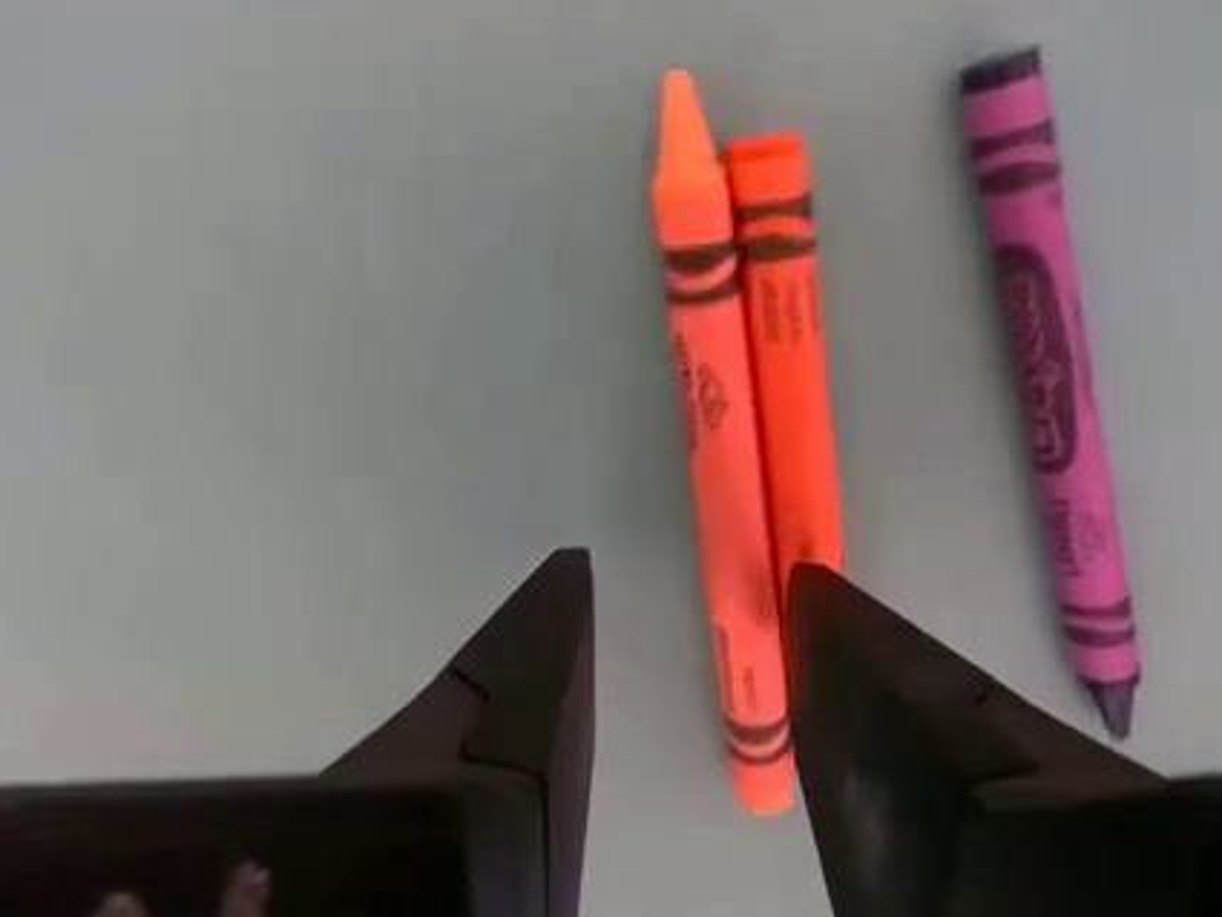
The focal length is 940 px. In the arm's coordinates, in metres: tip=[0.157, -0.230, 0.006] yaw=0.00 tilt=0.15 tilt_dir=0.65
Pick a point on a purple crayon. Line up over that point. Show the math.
Purple crayon: at (1050, 372)
Spot straight below the gripper: (685, 573)
Offset right in the image ≈ 0.040 m
Offset up in the image ≈ 0.027 m
Image right, in the arm's axes = (cos(yaw), sin(yaw)) = (cos(0.00), sin(0.00)) = (1.000, 0.000)
Image up, in the arm's axes = (-sin(yaw), cos(yaw)) = (0.000, 1.000)
Move = offset right * image right + offset up * image up = 0.040 * (1.000, 0.000) + 0.027 * (0.000, 1.000) = (0.040, 0.027) m
Target = tip + move = (0.157, -0.230) + (0.040, 0.027) = (0.197, -0.203) m
Distance to move = sqrt(0.040^2 + 0.027^2) = 0.048 m
Lined up to begin with (within 0.02 m)? 0.048 >= 0.02, so no
